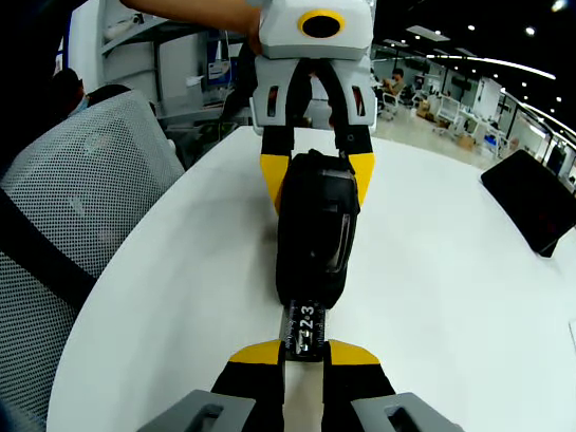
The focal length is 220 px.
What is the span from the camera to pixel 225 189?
262 mm

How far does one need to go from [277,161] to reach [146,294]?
0.484 feet

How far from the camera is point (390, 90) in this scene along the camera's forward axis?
281.6 centimetres

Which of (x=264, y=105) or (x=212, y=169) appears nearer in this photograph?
(x=264, y=105)

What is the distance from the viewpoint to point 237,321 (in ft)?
0.448

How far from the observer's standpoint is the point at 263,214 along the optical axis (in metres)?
0.226

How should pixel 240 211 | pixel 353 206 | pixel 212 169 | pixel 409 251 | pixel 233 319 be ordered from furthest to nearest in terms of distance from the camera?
pixel 212 169
pixel 240 211
pixel 409 251
pixel 233 319
pixel 353 206

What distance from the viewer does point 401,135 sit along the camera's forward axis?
254.0 centimetres

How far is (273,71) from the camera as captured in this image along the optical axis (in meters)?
0.149

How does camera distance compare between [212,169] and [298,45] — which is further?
[212,169]

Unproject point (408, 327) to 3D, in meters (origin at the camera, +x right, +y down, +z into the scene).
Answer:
(0.086, 0.081, 0.130)

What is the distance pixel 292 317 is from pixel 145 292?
4.78 inches

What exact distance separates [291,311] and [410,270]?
0.375ft

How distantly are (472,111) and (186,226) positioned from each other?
16.530 ft

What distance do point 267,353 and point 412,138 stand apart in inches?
123.35

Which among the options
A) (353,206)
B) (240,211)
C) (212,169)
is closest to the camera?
(353,206)

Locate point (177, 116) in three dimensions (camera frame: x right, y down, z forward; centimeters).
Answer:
(-63.4, -56.7, 107.0)

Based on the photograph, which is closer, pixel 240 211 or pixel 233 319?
pixel 233 319

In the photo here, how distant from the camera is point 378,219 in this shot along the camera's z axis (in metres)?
0.225

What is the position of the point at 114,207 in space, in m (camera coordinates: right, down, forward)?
(-0.206, -0.014, 0.207)

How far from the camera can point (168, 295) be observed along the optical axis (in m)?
0.148

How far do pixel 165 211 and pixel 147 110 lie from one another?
0.542 feet

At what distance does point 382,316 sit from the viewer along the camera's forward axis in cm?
13.9
